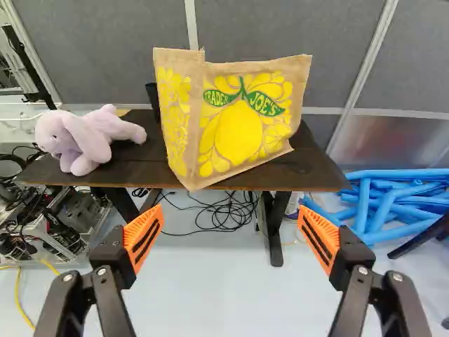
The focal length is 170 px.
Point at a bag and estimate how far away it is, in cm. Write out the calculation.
Location: (231, 115)
Endpoints: (226, 177), (232, 62)
Span in the image = √((232 - 226)² + (177 - 62)²) = 115 px
Real span ≈ 31.9 cm
Distance from the camera = focal length × real span / span in the image = 170 × 31.9 / 115 = 47.2 cm
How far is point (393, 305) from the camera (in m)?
0.09
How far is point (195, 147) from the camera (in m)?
0.41
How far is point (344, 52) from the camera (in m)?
0.81
